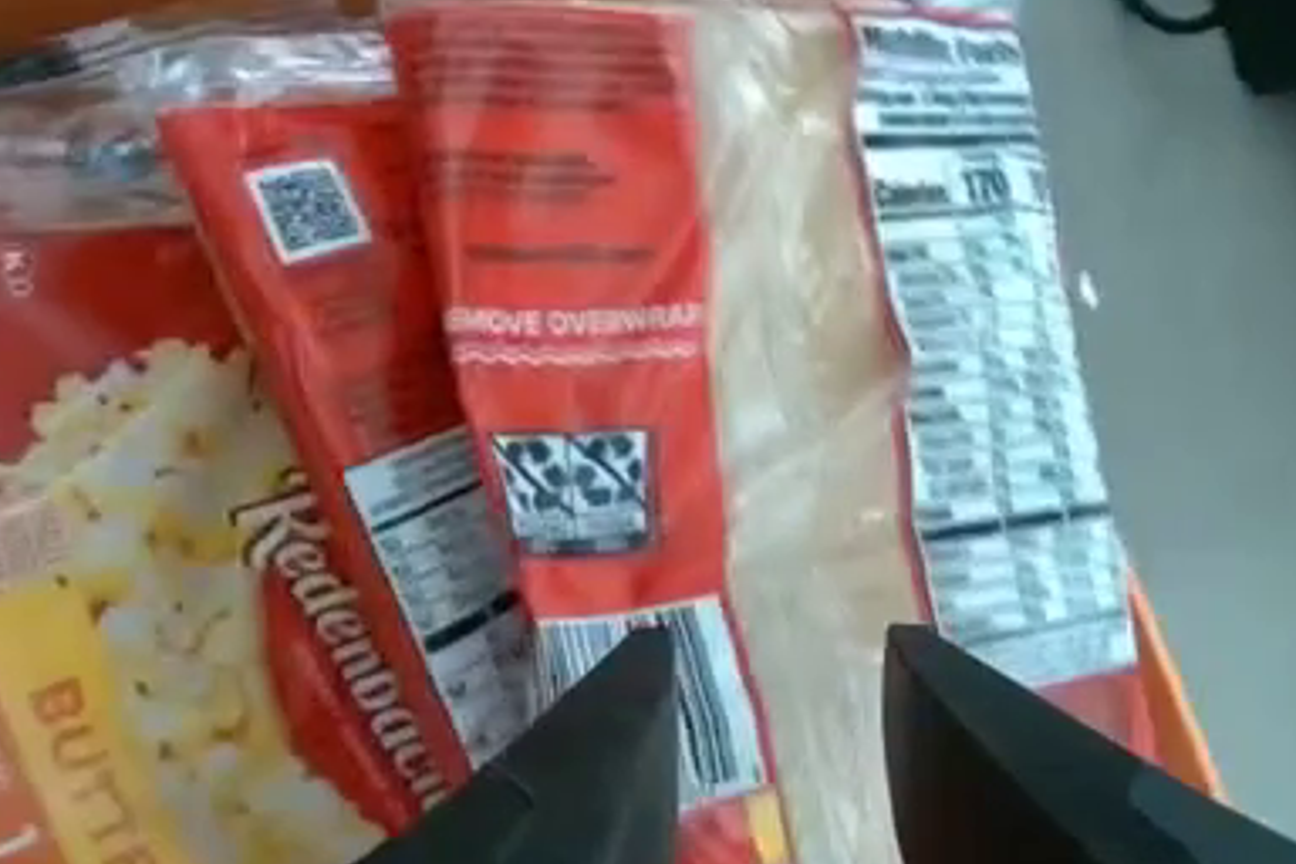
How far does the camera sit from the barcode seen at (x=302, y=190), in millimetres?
About 155 mm.
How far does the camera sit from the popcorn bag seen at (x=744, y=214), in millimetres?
About 170 mm.
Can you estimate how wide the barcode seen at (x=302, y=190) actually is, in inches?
About 0.5 in across.
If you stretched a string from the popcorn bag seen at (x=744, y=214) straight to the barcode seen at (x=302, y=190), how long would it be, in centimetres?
Around 6.5 cm.
